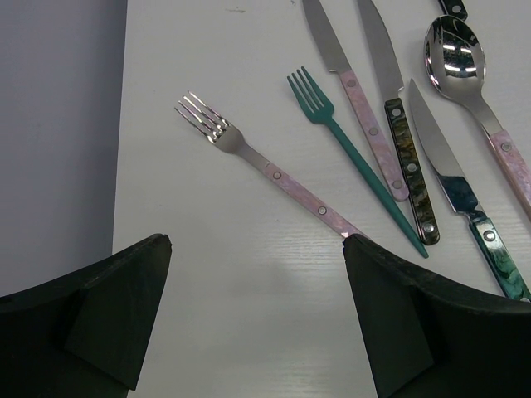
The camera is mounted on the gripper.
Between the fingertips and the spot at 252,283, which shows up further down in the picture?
The spot at 252,283
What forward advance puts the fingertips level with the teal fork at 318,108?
5.9 inches
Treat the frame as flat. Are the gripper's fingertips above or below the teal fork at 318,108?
Below
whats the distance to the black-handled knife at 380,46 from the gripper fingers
8.4 inches
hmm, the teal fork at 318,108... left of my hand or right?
Right
